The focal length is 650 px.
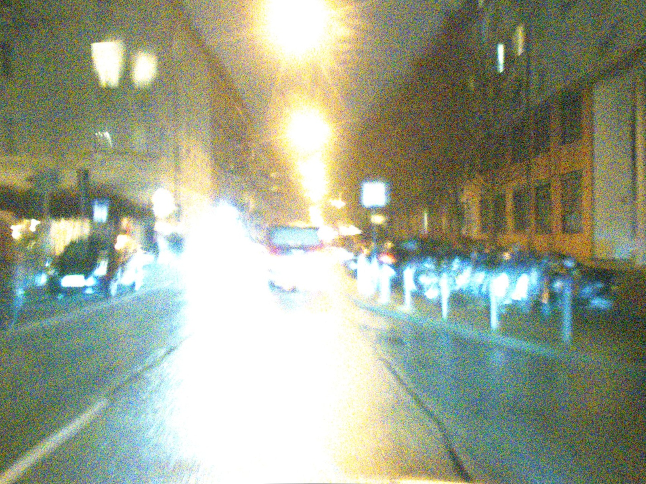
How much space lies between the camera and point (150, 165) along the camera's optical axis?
33412 millimetres

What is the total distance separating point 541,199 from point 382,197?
17.5 meters

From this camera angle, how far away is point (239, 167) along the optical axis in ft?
234

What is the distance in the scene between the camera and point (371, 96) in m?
18.1

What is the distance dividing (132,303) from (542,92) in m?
24.8

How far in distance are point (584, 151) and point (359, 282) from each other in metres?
13.8

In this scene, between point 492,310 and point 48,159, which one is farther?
point 48,159

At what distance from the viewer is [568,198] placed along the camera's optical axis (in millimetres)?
28893

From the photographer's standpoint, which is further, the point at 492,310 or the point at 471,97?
the point at 471,97

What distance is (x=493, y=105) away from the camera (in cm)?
2584

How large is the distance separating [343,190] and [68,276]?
7.68 metres

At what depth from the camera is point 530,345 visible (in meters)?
9.27

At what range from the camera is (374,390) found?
262 inches

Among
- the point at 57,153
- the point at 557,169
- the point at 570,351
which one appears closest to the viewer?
the point at 570,351

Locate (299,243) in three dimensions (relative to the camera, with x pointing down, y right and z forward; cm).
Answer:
(4, -72, 1990)

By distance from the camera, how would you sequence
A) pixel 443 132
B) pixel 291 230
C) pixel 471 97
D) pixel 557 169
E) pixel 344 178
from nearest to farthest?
pixel 344 178, pixel 291 230, pixel 471 97, pixel 443 132, pixel 557 169

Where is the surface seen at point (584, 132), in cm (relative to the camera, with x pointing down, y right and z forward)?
(-429, 1074, 2686)

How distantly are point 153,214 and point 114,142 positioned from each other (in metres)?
4.01

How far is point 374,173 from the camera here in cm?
1857

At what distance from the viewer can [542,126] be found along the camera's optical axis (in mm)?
33099

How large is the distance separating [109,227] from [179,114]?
46.9ft

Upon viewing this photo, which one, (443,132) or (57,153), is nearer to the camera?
(443,132)

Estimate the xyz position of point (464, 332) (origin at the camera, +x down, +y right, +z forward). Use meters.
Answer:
(1.43, 2.34, 10.83)
